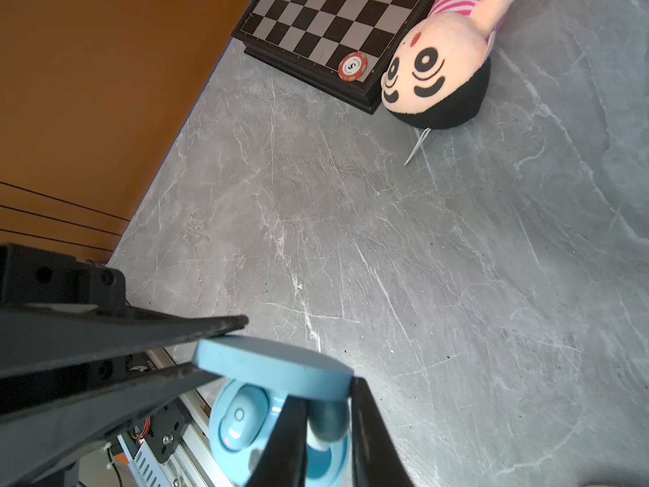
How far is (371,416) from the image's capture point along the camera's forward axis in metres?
0.074

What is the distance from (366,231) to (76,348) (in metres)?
0.293

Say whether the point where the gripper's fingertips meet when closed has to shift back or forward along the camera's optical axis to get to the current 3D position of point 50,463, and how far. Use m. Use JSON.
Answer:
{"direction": "back", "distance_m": 0.018}

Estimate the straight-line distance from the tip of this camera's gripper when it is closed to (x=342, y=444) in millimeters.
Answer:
25

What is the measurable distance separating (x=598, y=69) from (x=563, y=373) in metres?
0.293

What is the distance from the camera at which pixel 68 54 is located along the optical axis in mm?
426

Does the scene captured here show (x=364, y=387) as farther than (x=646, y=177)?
No

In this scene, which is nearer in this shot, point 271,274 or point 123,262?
point 271,274

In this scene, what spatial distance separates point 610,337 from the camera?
23.4 cm

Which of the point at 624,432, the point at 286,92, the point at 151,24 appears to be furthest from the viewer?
the point at 151,24

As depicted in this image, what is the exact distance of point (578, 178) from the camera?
0.872 feet

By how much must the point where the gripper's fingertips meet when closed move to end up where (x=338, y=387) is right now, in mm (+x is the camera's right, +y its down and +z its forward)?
(4, -6, -10)

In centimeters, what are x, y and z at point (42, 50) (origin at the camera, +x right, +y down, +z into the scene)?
(-42.0, -27.0, 40.5)

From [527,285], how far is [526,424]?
0.117 meters

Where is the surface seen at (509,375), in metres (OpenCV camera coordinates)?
(0.174, 0.116, 0.257)

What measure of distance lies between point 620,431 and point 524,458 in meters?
0.076

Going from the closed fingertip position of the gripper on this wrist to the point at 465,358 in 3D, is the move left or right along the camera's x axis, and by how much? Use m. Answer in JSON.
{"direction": "right", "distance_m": 0.141}

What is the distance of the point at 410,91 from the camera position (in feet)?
0.913

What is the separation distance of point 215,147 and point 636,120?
55.5cm

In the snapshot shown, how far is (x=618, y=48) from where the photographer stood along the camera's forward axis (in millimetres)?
274

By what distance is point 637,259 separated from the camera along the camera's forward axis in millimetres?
237

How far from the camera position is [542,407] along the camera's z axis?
244 mm

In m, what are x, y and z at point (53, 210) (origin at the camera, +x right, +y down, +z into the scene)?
(-0.490, -0.057, 0.501)

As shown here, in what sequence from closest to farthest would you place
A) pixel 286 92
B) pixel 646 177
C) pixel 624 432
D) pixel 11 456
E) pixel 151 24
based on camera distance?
pixel 11 456, pixel 624 432, pixel 646 177, pixel 286 92, pixel 151 24

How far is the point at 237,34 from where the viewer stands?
478 mm

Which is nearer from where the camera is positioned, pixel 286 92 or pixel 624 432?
pixel 624 432

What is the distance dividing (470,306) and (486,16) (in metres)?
0.276
